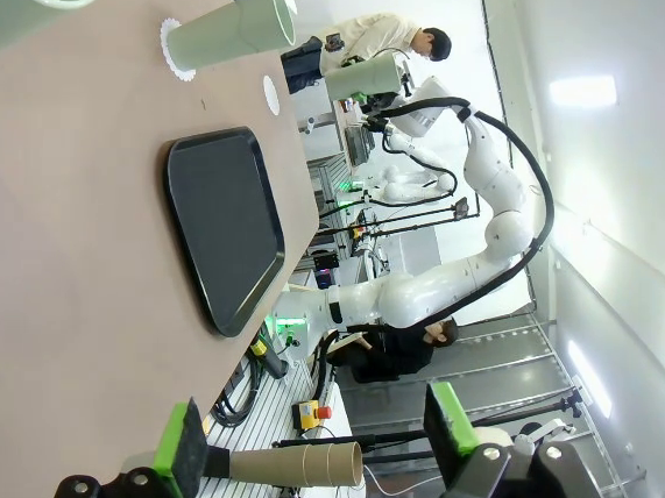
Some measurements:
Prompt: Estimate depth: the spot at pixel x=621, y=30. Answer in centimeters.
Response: 196 cm

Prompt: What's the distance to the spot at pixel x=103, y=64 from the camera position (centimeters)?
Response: 35 cm

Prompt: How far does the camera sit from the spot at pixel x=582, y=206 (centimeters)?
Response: 312 cm

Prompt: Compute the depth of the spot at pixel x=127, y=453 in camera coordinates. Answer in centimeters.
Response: 31 cm

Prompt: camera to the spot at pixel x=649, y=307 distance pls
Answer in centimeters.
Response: 225 cm

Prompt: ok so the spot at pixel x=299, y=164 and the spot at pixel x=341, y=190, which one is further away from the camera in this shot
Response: The spot at pixel x=341, y=190

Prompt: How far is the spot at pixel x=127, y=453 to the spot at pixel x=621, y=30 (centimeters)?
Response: 303 cm

